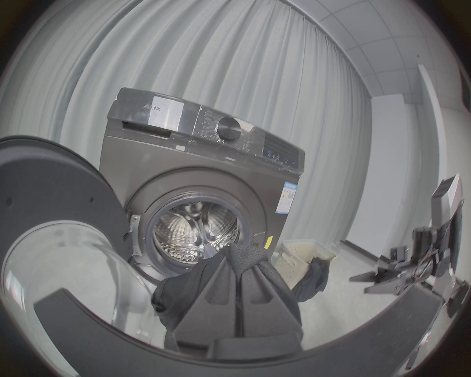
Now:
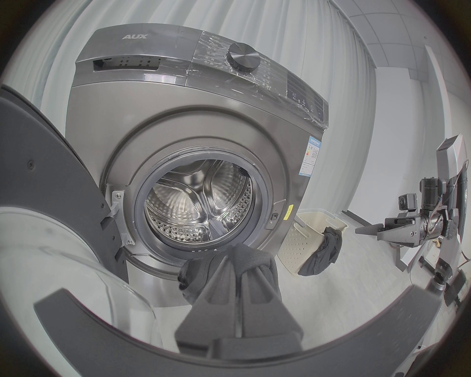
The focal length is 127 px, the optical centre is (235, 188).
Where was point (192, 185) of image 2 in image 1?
[192, 213]
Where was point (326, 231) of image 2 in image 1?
[313, 261]
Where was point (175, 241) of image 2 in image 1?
[172, 258]
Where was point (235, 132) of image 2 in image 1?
[222, 183]
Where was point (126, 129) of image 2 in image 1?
[148, 176]
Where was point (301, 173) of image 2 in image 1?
[277, 211]
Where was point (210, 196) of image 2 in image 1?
[207, 224]
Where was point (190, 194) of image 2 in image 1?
[189, 220]
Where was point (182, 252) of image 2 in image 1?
[178, 268]
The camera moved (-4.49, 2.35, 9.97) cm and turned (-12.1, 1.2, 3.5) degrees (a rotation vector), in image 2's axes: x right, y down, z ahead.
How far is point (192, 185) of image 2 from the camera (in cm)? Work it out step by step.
Same point in image 1: (192, 213)
Lens distortion: small
Without the rotation = (192, 213) rotated by (12.1, -1.2, -3.5) degrees = (191, 189)
Disparity in y = 189 - 185 = 4 px, too small to triangulate
Estimated depth ≈ 53.8 cm
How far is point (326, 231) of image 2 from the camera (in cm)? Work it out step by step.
Same point in image 1: (313, 261)
Lens distortion: too large to triangulate
Estimated depth ≈ 57.1 cm
